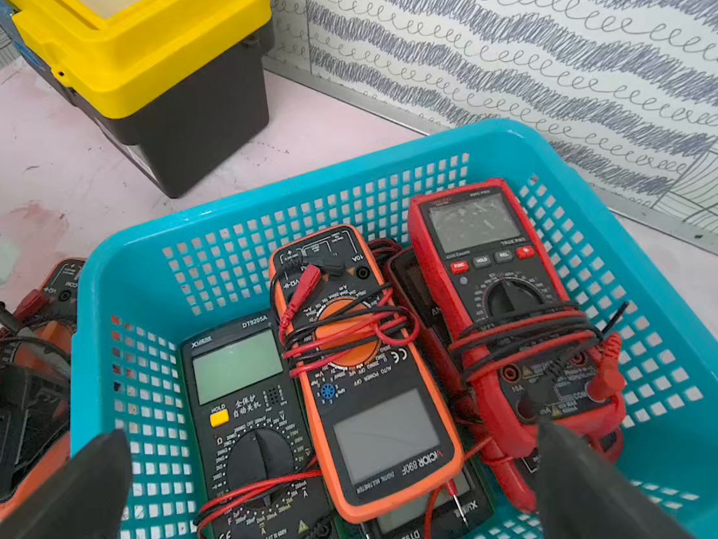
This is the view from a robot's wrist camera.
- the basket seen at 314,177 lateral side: Left.
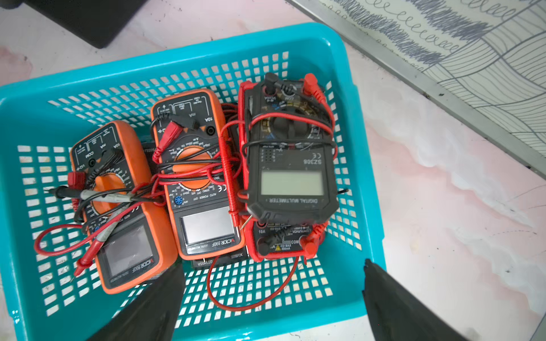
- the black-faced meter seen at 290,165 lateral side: Right.
